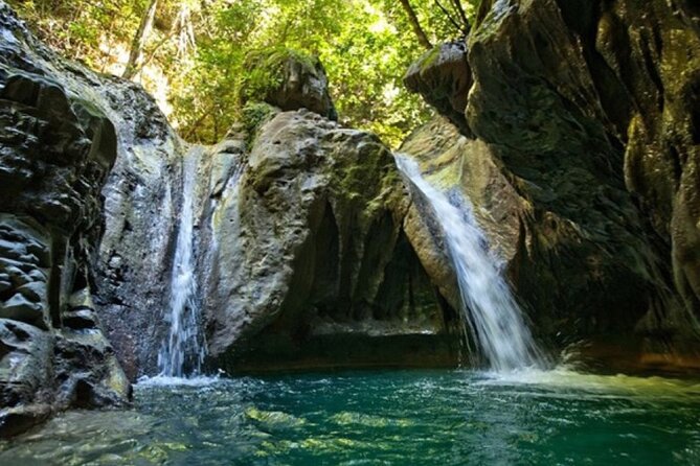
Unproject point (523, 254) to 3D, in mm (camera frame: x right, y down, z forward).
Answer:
(3412, 421, 10148)

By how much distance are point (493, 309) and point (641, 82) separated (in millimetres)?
5206

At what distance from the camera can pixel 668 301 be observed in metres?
8.16

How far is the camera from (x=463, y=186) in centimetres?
1232

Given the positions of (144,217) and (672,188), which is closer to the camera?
(672,188)

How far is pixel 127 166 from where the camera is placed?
356 inches

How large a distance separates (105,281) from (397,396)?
4322mm

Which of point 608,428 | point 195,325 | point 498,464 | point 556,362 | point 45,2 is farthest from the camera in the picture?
point 45,2

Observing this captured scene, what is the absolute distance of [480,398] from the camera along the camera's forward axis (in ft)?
19.4

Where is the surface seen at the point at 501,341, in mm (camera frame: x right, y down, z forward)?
(2641, 1885, 8992)

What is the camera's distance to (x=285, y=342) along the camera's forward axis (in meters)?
8.23

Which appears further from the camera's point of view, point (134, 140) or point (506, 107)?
point (134, 140)

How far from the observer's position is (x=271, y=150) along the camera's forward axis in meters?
9.34

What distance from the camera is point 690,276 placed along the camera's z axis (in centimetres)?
455

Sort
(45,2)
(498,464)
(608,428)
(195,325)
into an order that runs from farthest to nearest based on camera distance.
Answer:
(45,2) > (195,325) > (608,428) > (498,464)

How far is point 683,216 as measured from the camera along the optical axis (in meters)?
4.48

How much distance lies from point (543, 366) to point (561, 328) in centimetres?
129

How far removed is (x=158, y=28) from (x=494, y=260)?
13683mm

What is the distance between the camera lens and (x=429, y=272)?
30.1ft

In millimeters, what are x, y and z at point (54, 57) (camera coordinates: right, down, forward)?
(-5471, -3249, 9578)

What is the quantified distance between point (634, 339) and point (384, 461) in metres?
7.85

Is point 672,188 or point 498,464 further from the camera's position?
point 672,188

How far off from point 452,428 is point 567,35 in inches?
158
